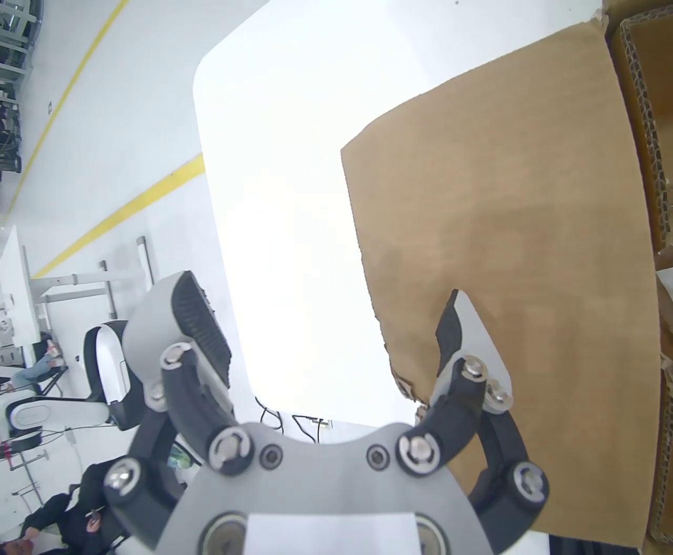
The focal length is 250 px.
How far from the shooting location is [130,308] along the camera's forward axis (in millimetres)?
1810

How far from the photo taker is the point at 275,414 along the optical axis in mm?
1361

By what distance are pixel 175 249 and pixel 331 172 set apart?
152.7cm

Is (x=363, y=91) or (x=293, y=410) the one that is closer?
(x=363, y=91)

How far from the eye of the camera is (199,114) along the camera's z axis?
40.1 centimetres

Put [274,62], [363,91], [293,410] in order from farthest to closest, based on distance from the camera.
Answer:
[293,410] > [274,62] > [363,91]

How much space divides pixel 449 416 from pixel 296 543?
4.7 centimetres

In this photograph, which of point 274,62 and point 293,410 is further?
point 293,410

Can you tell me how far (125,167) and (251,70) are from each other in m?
1.950

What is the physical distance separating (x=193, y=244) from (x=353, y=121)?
1400 mm

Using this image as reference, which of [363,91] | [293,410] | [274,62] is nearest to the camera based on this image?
[363,91]

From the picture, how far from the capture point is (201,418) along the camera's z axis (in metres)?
0.066

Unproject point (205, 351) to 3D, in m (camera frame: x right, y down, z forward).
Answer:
(-0.046, 0.026, 0.093)

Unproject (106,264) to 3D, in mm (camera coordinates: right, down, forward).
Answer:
(-1795, -137, 1962)

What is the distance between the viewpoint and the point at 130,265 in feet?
5.827

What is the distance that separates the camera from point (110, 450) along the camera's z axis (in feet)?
7.395

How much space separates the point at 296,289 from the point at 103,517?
2101 mm

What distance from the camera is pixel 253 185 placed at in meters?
0.357

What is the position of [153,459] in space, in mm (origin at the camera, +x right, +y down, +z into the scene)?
(-50, 51, 69)

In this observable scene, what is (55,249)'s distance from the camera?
2543 mm

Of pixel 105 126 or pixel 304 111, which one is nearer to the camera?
pixel 304 111

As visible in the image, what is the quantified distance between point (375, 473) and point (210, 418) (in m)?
0.045

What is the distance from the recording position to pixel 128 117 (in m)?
1.611
